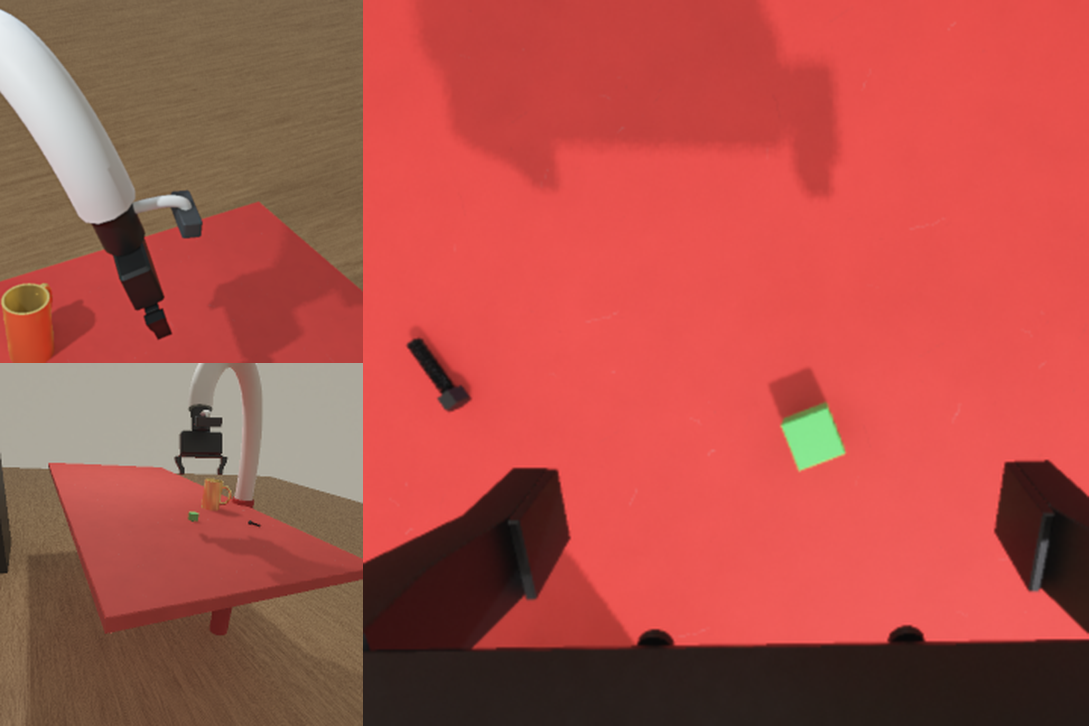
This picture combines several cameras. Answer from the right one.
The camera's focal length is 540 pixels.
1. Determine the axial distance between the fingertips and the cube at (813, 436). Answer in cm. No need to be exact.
11 cm forward.
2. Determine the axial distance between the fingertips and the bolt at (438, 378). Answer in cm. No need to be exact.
15 cm forward.
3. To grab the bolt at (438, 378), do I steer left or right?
My answer: left.
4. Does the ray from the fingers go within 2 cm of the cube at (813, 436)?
No.
